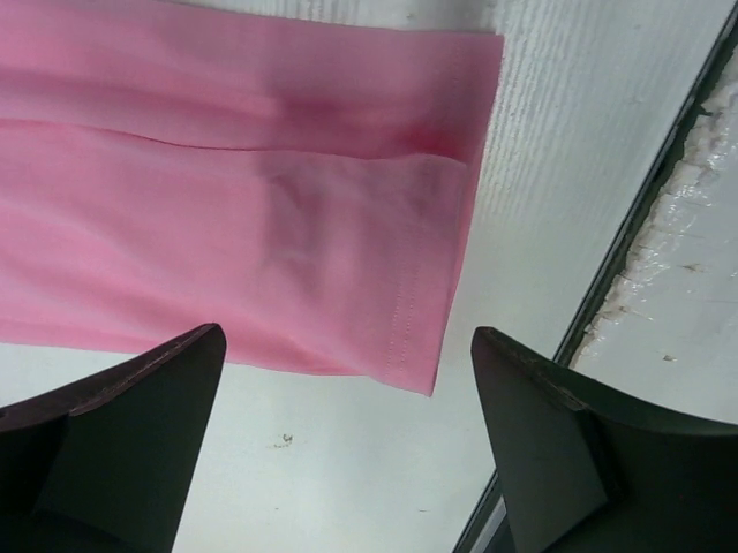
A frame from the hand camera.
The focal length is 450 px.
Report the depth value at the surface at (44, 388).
27.9cm.
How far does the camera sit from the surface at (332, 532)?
34.6cm.
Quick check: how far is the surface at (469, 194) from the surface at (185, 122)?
12.1cm.
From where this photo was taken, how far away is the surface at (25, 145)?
19.3cm.
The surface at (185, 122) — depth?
18.3cm.
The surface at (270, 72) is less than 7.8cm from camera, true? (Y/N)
N.
